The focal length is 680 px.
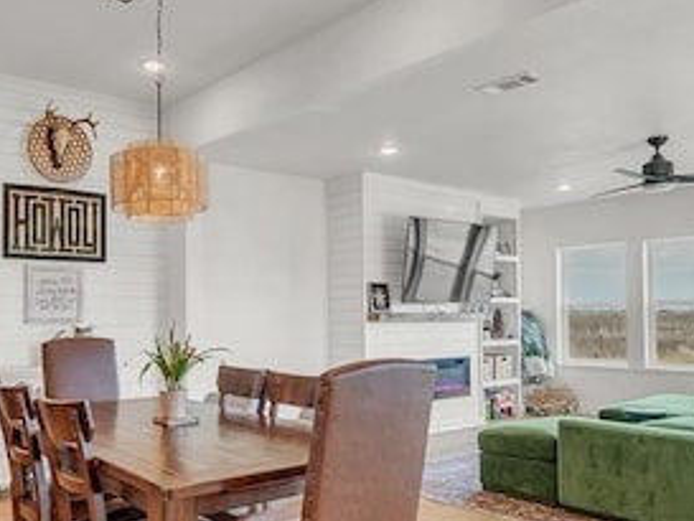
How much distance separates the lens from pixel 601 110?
507 cm

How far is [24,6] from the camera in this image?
12.2 feet

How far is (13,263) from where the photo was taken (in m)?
4.65

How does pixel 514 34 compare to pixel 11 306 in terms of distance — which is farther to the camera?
pixel 11 306

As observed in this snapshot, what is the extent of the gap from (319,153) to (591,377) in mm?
5089

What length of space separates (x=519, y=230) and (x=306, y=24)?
20.0 feet

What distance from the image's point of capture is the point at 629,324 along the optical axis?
28.4 feet

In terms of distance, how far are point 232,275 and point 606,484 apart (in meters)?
3.33

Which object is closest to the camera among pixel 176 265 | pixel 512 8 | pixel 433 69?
pixel 512 8

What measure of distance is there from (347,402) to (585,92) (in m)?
3.43

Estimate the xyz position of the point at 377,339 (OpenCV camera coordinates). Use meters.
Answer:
(0.26, 0.80, 6.74)

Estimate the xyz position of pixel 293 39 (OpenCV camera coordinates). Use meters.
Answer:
(-0.36, -1.34, 4.28)

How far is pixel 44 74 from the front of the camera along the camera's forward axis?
4717mm

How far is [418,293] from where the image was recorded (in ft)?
23.1

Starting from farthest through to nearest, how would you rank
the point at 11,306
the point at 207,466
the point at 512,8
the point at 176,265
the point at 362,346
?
1. the point at 362,346
2. the point at 176,265
3. the point at 11,306
4. the point at 512,8
5. the point at 207,466

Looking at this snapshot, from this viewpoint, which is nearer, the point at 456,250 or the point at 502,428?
the point at 502,428

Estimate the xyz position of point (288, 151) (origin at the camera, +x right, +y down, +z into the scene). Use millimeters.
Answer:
(-516, -878, 5629)

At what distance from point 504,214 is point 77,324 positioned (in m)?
5.55

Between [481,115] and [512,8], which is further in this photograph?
[481,115]

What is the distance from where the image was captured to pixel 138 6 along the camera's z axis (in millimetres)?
3775

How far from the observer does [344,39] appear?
13.1 ft

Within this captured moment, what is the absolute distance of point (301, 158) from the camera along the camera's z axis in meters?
5.95

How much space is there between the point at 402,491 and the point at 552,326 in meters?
7.76
